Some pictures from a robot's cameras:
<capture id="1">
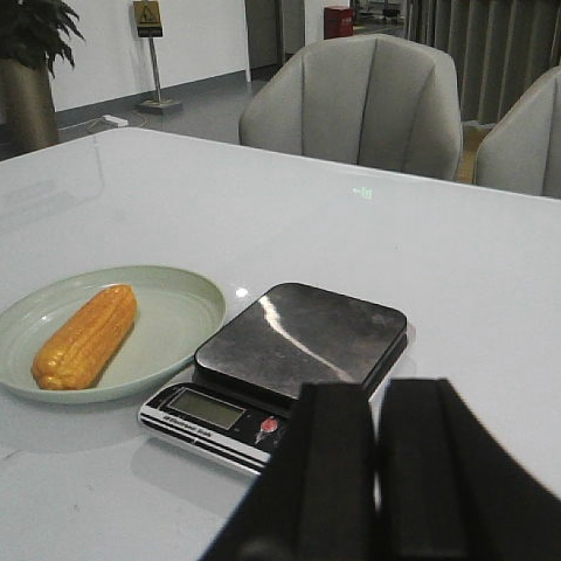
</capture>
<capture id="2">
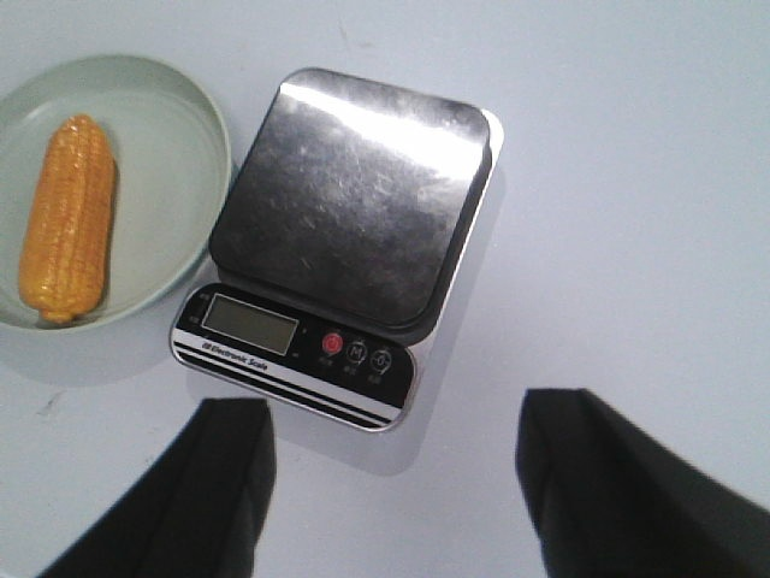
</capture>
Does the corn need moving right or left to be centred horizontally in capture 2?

right

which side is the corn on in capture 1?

left

